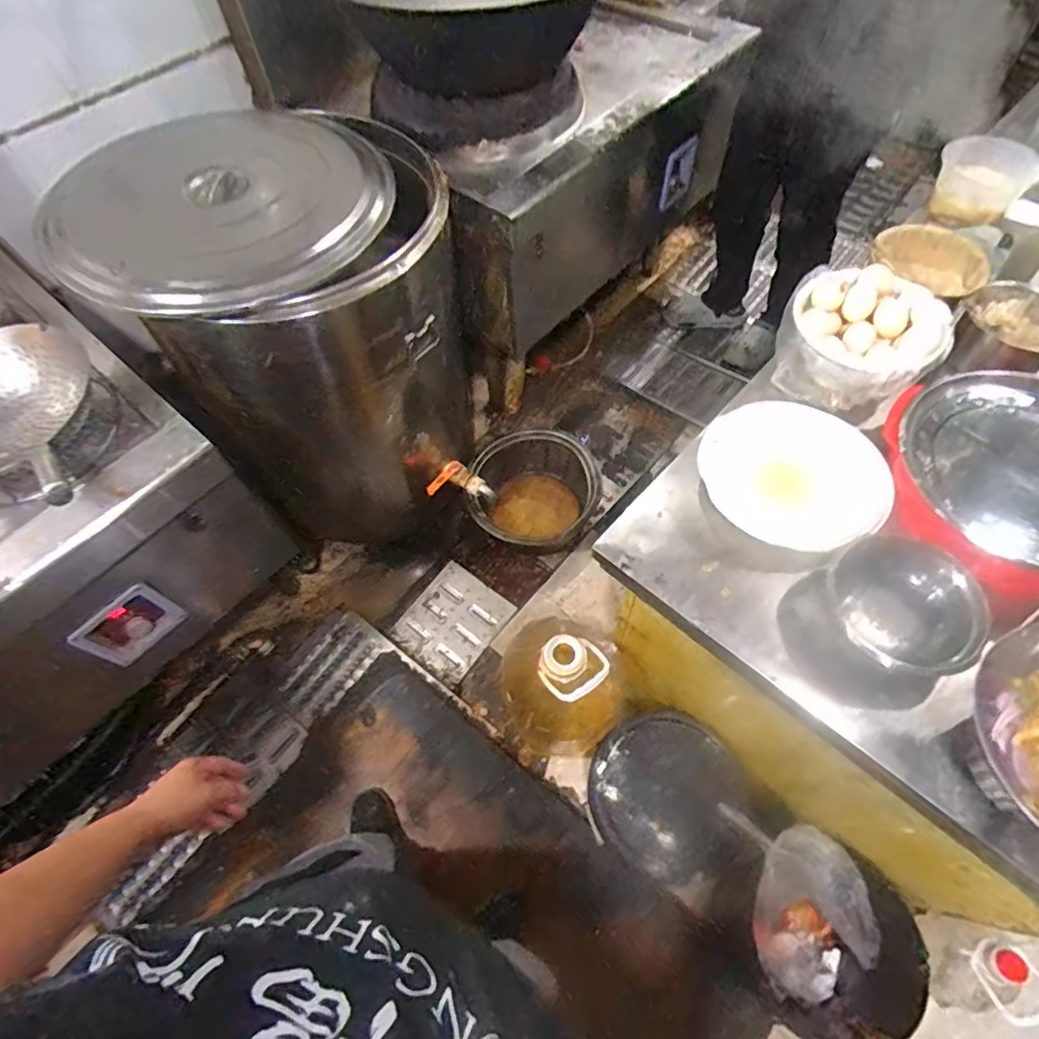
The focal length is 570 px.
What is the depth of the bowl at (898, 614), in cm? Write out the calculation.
Edge pixels: (830, 606), (988, 606)
Physical size ≈ 19.5 cm
Size in pixels = 988 − 830 = 158 px
Depth = focal length × physical size ÷ size in pixels = 570 × 19.5 ÷ 158 = 70.3 cm
